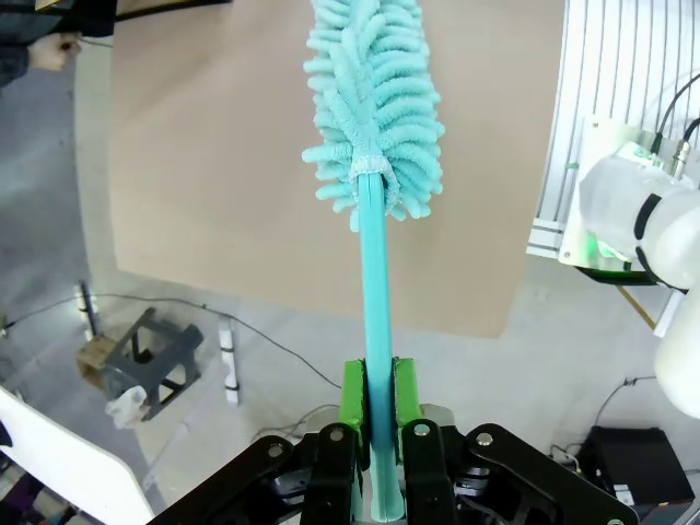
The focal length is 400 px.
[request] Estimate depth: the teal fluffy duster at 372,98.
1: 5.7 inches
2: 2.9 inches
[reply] 1
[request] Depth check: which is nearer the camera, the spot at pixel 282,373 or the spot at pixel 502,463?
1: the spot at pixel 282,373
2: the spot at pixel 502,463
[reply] 2
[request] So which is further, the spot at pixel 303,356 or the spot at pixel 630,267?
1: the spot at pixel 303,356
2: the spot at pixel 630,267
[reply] 1
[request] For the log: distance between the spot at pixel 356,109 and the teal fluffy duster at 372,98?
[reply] 0.3 inches
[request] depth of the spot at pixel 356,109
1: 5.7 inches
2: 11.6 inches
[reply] 1
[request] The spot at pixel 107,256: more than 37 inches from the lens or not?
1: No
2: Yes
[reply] 2
